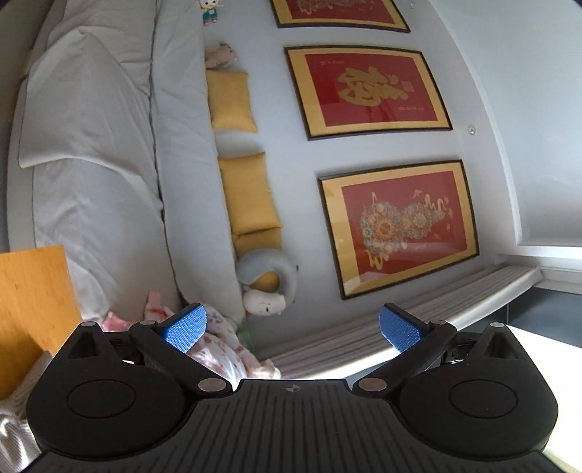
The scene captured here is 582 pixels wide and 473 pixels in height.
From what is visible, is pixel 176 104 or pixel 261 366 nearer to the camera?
pixel 261 366

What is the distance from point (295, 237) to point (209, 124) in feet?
2.404

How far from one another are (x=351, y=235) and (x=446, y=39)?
1.604m

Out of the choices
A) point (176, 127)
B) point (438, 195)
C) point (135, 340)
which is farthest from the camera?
point (438, 195)

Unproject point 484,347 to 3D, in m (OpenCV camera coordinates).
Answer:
(0.062, 0.035, 0.067)

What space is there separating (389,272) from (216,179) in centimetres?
107.1

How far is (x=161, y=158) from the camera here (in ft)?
3.553

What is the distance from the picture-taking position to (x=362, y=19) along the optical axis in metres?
1.479

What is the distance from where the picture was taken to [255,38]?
4.535 ft

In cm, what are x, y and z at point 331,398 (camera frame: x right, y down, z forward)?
(0.9, 3.8, 5.6)

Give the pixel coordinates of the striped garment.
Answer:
(11,429)

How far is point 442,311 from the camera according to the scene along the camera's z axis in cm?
113.2

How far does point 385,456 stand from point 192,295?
3.839 ft

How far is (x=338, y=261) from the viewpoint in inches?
57.87

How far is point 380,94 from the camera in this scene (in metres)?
1.500

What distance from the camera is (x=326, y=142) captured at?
4.800ft

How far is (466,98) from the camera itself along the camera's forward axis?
54.56 inches

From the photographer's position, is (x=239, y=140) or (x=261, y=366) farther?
(x=239, y=140)
